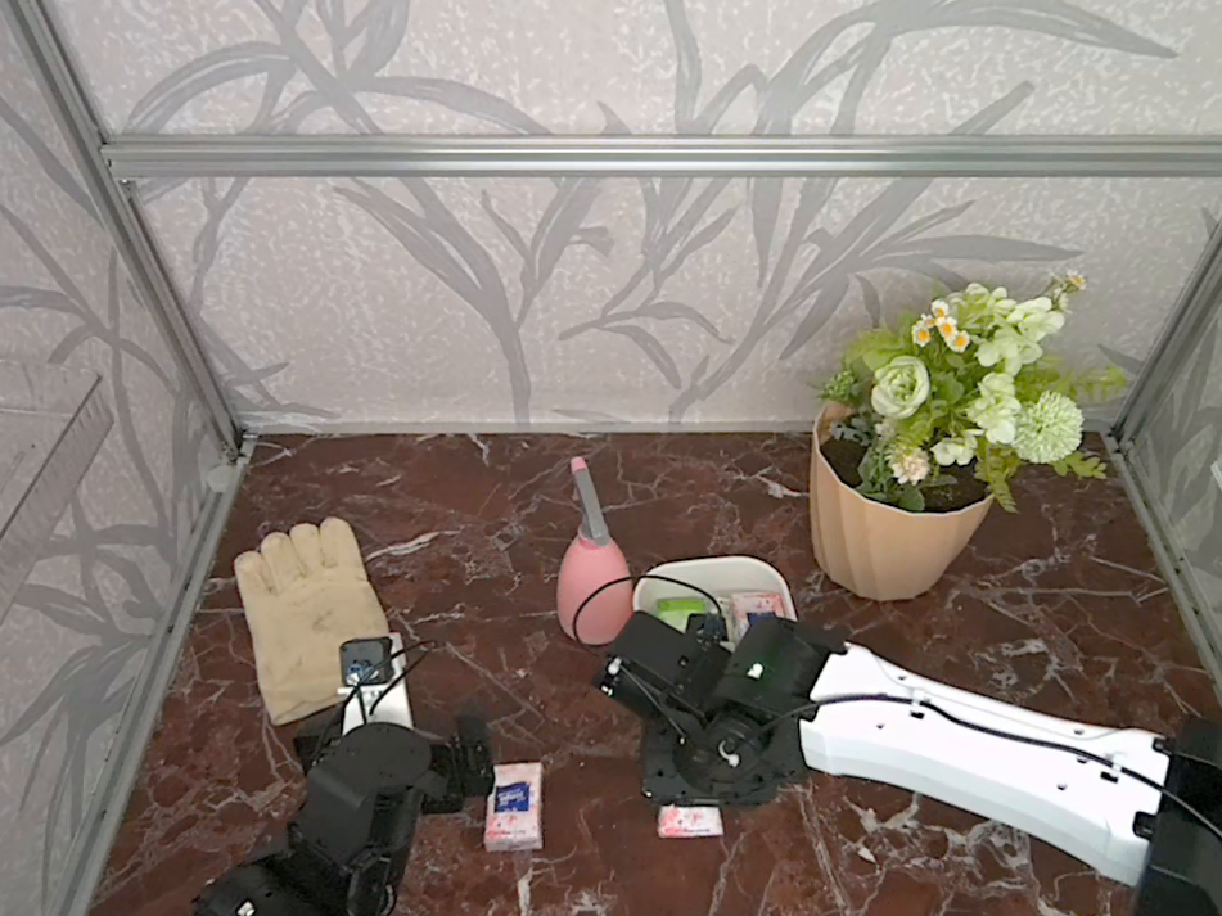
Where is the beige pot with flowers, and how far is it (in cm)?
(897, 505), 92.4 cm
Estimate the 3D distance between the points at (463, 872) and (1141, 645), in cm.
74.8
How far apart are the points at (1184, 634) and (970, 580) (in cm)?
23.1
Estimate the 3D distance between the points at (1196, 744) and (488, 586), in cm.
75.8
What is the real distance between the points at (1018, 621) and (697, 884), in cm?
46.8
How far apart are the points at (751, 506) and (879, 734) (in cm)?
66.1
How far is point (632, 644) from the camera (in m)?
0.615
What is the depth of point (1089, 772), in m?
0.471
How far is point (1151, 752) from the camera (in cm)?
46.9
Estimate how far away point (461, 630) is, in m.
1.044
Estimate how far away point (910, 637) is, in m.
1.035
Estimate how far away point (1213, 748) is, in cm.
46.7
